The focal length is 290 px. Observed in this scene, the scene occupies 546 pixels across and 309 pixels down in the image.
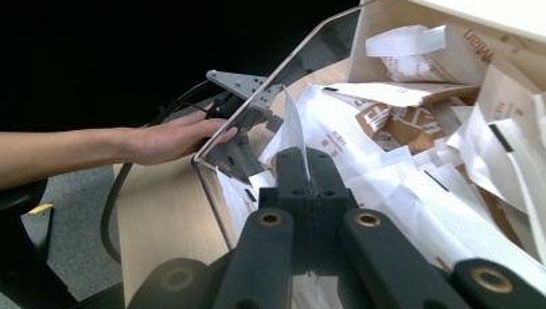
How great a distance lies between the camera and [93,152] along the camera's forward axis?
0.35 metres

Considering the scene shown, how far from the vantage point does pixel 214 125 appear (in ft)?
1.10

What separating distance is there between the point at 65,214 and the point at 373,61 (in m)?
1.65

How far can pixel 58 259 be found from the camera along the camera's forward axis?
122.1cm

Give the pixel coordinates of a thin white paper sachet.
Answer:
[296, 132]

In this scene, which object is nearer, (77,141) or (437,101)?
(437,101)

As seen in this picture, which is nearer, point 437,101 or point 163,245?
point 437,101

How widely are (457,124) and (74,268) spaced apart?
57.21 inches

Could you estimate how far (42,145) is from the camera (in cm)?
33.8

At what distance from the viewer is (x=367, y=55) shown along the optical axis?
0.500 feet

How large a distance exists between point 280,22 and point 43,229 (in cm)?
145.7

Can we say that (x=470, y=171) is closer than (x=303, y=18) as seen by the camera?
Yes

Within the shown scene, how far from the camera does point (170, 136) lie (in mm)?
340

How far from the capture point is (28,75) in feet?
1.35

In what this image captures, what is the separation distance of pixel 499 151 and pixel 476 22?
0.04 m

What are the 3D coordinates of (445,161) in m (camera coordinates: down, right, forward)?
(0.003, 0.066, 0.111)

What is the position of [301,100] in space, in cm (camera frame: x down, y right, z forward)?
(-2.8, 1.5, 15.3)

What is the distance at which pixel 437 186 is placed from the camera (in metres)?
0.09
